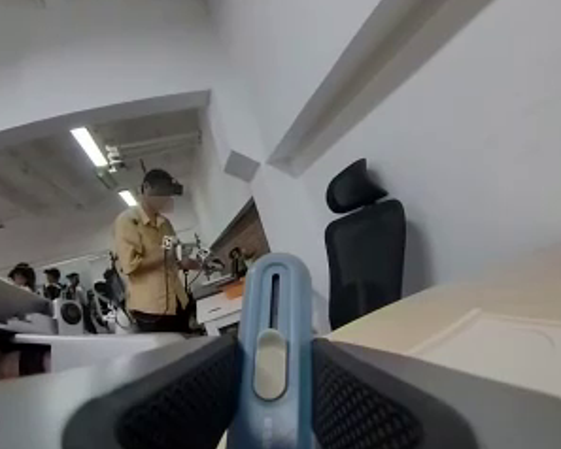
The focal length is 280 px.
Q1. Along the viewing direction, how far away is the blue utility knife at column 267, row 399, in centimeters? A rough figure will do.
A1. Estimated at 10 centimeters.

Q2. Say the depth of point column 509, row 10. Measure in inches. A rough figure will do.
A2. 18 inches, roughly.

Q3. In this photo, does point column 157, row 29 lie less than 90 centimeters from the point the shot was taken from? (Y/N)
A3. N

